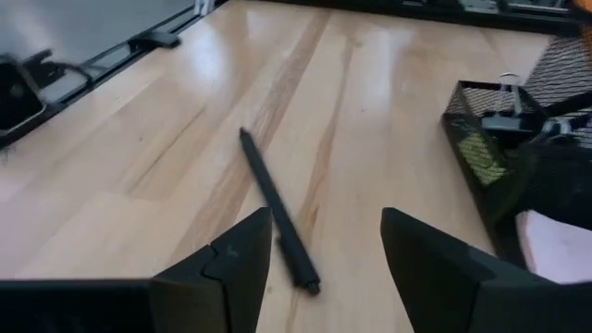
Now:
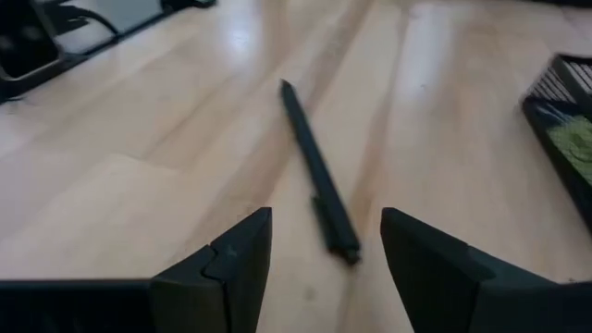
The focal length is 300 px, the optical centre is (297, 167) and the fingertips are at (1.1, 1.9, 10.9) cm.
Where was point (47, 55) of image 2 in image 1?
[32, 108]
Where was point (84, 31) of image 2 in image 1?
[62, 82]
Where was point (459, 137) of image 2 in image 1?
[391, 154]
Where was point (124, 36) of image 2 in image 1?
[98, 81]
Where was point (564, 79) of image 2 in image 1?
[463, 100]
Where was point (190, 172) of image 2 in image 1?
[167, 203]
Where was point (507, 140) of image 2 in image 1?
[429, 153]
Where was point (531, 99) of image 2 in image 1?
[447, 116]
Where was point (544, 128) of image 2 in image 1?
[456, 141]
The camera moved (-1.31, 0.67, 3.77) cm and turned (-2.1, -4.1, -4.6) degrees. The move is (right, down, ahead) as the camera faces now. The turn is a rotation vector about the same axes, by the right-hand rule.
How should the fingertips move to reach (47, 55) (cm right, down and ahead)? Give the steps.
Same point in image 1: (32, 108)
Lens distortion: small
Corrected for the turn = (32, 108) rotated by (2.1, 4.1, 4.6) degrees = (71, 81)
Disparity in y = 81 - 55 = 26 px
Pixels from centre = 81 - 167 = -86 px
Depth = (focal length · move down - pixels from centre · move ahead) / disparity = (300 · 0.67 - (-86) · 3.77) / 26 = (201 - (-324.22)) / 26 = 525.22 / 26 = 20.2 cm
Right of the camera ≈ -17.1 cm
Down from the camera ≈ -7.7 cm
From the fingertips = (right, down, depth) - fingertips = (-17.1, -7.7, 20.2) - (1.1, 1.9, 10.9) = (-18.2, -9.6, 9.3) cm
Would closing now pinch that exact spot? no
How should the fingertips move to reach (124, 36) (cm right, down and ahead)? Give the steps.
Same point in image 1: (98, 81)
Lens distortion: small
Corrected for the turn = (98, 81) rotated by (2.1, 4.1, 4.6) degrees = (133, 58)
Disparity in y = 58 - 36 = 22 px
Pixels from centre = 58 - 167 = -109 px
Depth = (focal length · move down - pixels from centre · move ahead) / disparity = (300 · 0.67 - (-109) · 3.77) / 22 = (201 - (-410.93)) / 22 = 611.93 / 22 = 27.8 cm
Right of the camera ≈ -16.3 cm
Down from the camera ≈ -12.3 cm
From the fingertips = (right, down, depth) - fingertips = (-16.3, -12.3, 27.8) - (1.1, 1.9, 10.9) = (-17.4, -14.2, 16.9) cm
Would closing now pinch that exact spot? no
